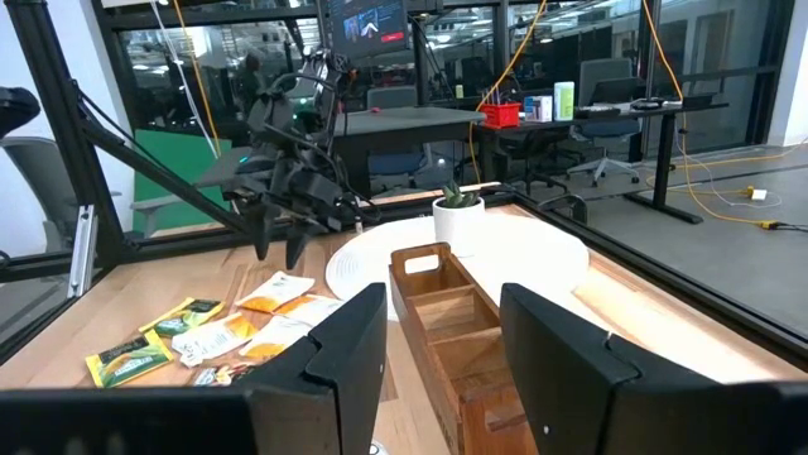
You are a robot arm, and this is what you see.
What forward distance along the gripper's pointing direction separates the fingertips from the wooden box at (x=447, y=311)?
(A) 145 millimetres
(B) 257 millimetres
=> (B)
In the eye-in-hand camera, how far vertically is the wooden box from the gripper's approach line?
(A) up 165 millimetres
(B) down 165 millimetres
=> (B)
